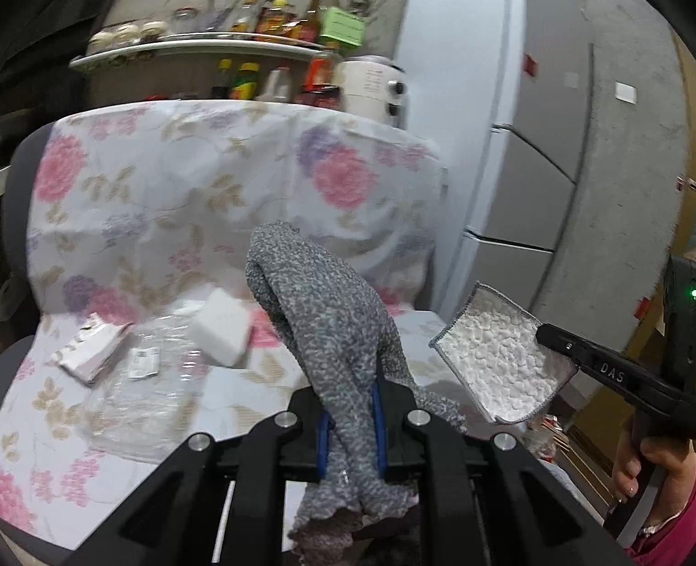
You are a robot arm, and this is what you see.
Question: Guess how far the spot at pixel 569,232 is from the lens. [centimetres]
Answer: roughly 80.5 centimetres

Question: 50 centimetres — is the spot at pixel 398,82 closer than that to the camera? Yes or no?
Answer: no

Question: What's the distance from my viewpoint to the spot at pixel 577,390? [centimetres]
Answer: roughly 75.6 centimetres

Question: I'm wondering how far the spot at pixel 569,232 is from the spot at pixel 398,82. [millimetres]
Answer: roughly 806 millimetres

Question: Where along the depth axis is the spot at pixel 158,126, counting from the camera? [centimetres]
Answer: roughly 29.0 centimetres

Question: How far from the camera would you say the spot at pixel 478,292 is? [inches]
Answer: roughly 10.4 inches

